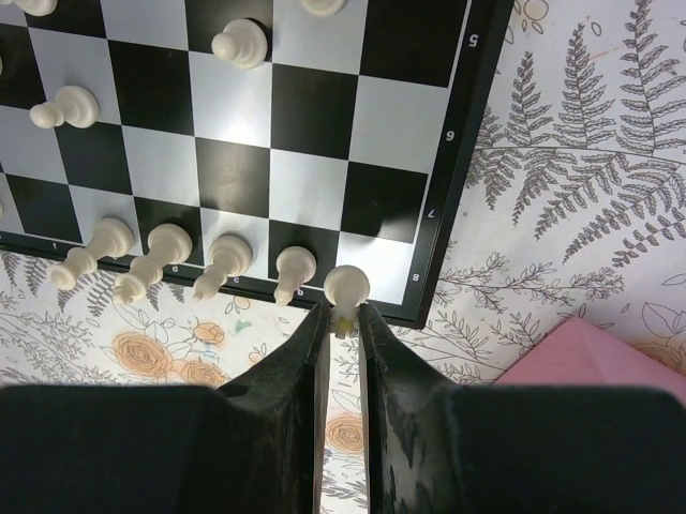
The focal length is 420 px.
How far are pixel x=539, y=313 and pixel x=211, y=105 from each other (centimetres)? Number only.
17.7
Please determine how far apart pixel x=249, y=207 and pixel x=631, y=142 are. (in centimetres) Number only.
15.6
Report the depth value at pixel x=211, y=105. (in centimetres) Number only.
16.1
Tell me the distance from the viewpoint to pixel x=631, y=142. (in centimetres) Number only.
16.1
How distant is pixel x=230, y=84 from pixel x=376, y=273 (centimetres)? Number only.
9.8
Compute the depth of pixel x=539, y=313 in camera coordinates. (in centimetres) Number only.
20.8
